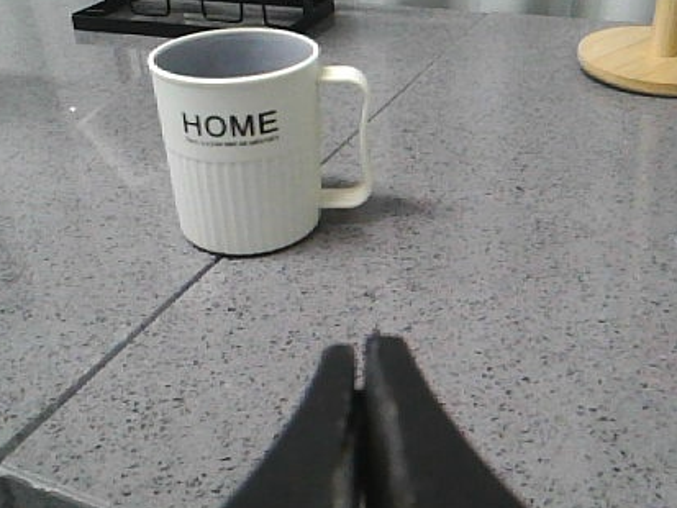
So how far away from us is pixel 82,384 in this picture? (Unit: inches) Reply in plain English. The estimated depth of pixel 82,384 from the camera is 13.2 inches.
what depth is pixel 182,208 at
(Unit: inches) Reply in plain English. Pixel 182,208 lies at roughly 16.1 inches from the camera.
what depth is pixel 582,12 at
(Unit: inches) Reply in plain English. The camera's distance to pixel 582,12 comes out to 30.5 inches.
